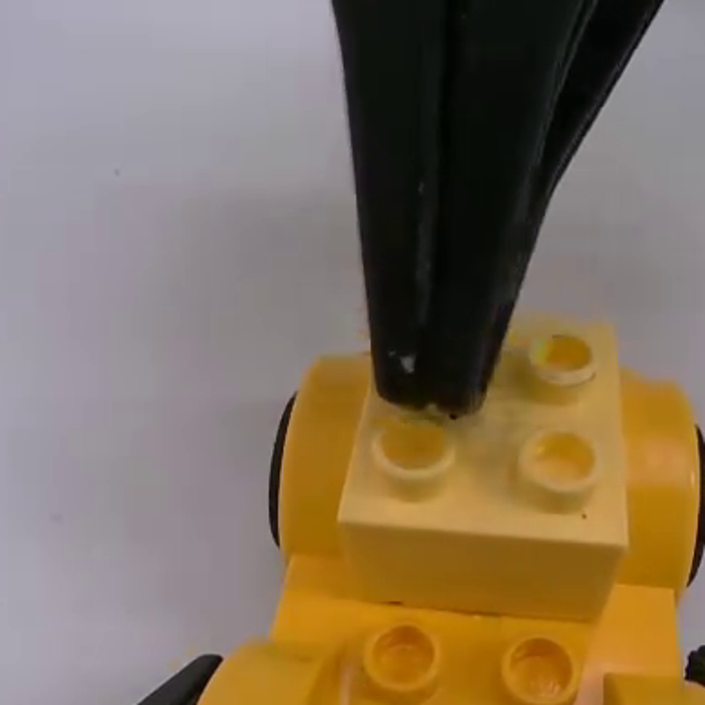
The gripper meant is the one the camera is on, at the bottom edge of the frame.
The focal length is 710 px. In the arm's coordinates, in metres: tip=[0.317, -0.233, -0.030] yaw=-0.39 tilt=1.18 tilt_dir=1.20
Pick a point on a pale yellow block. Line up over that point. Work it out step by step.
Pale yellow block: pixel (489, 522)
Where the gripper would land: (462, 691)
Offset right in the image ≈ 0.004 m
Offset up in the image ≈ 0.007 m
Image right, in the arm's axes = (cos(yaw), sin(yaw)) = (cos(-0.39), sin(-0.39)) = (0.925, -0.380)
Image up, in the arm's axes = (-sin(yaw), cos(yaw)) = (0.380, 0.925)
Move = offset right × image right + offset up × image up = 0.004 × (0.925, -0.380) + 0.007 × (0.380, 0.925) = (0.006, 0.005) m
Goal = tip + move = (0.317, -0.233) + (0.006, 0.005) = (0.323, -0.228) m
Distance to move = √(0.006² + 0.005²) = 0.008 m
Lined up to begin with (within 0.02 m)? 0.008 < 0.02, so yes
